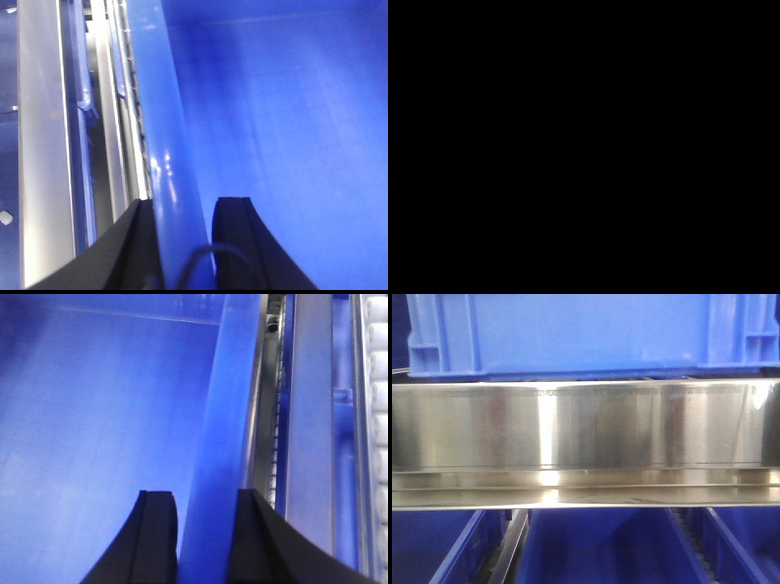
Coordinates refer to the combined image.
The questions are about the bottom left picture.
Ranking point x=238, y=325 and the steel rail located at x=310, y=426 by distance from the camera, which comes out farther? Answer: steel rail located at x=310, y=426
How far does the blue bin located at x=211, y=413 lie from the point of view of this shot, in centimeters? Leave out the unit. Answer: 16.0
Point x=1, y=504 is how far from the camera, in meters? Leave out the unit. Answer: 0.212
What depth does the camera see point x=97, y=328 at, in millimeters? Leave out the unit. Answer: 320
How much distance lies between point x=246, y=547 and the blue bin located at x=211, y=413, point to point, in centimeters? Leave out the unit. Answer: 8.5
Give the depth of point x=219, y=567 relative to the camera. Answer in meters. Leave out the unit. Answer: 0.090
